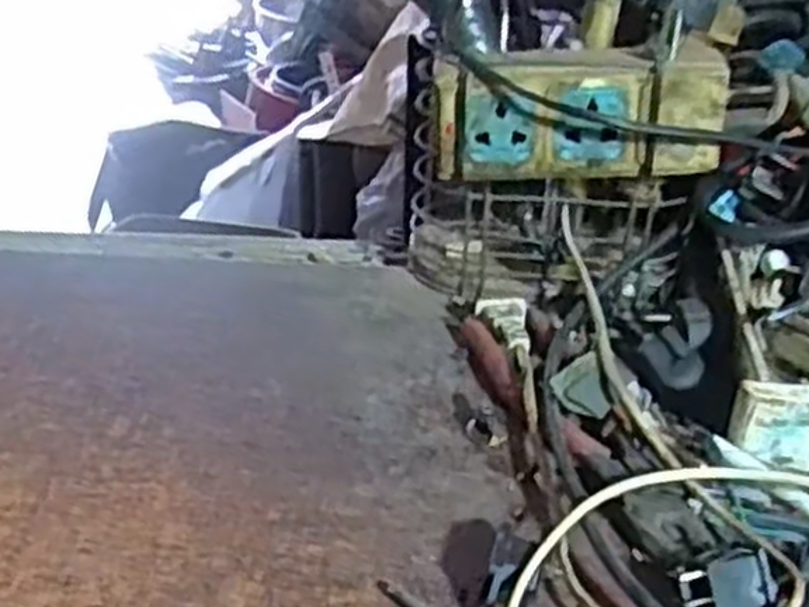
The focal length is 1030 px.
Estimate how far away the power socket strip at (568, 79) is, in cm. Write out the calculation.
Edges: (437, 117), (727, 106)
True size ≈ 13.9 cm
Apparent size = √((727 - 437)² + (117 - 106)²) = 290 px
Depth = focal length · true size / apparent size = 1030 · 13.9 / 290 = 49.4 cm
